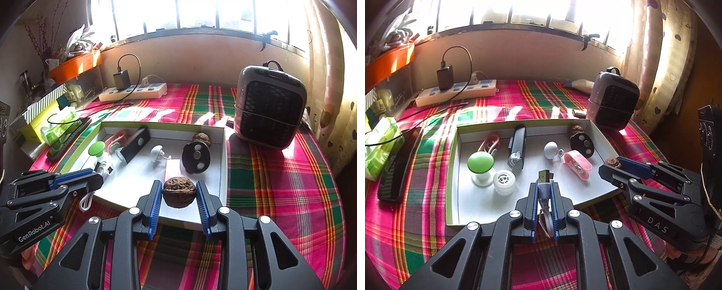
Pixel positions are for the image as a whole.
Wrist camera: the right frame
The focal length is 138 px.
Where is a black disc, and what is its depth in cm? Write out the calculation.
Location: (582, 145)
Edges: (570, 136), (594, 151)
Size in pixels = √((594 - 570)² + (151 - 136)²) = 28 px
True size ≈ 4.8 cm
Depth = focal length × true size / size in pixels = 138 × 4.8 / 28 = 23.7 cm
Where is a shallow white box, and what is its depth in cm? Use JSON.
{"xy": [452, 156], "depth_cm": 15.2}
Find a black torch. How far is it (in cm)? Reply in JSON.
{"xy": [518, 147], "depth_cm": 18.5}
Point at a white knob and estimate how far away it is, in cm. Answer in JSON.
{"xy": [550, 150], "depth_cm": 20.3}
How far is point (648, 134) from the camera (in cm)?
76.8
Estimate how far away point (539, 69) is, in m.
0.471
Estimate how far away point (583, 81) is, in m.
0.445
